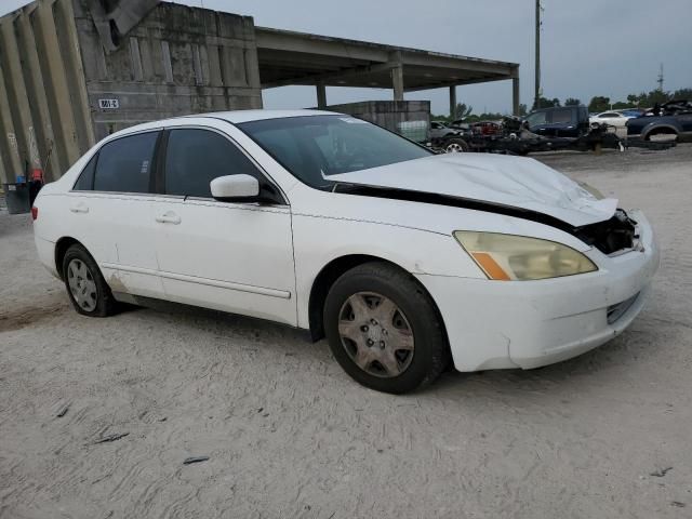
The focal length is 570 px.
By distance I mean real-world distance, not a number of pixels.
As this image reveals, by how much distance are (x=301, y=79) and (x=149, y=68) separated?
890 inches

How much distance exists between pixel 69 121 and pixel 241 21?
24.3 feet

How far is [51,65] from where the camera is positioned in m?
15.8

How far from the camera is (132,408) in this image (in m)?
3.13

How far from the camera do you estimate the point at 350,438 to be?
268cm

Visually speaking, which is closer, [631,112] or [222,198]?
[222,198]

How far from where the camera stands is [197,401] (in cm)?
316

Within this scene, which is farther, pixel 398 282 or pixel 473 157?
pixel 473 157

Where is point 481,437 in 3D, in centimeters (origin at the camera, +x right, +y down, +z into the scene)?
(63, 82, 261)

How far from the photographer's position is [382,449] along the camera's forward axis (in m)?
2.57

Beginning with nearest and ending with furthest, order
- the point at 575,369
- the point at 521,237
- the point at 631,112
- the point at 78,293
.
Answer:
the point at 521,237, the point at 575,369, the point at 78,293, the point at 631,112

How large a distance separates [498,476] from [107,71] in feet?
55.3

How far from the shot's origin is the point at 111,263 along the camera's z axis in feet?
14.1

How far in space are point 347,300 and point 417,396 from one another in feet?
2.08

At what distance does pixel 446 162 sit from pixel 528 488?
2.08 m

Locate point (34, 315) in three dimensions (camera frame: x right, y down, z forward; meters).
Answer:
(-2.77, 0.49, 5.03)

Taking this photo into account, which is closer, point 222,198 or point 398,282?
point 398,282

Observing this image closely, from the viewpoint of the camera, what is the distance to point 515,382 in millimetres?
3105

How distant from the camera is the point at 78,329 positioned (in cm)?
451

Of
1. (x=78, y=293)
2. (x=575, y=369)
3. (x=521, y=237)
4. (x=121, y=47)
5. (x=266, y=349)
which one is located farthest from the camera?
(x=121, y=47)

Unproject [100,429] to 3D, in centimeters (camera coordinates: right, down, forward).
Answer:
(-127, 88, 292)

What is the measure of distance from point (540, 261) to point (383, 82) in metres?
42.4

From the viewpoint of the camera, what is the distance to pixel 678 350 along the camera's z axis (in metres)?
3.30
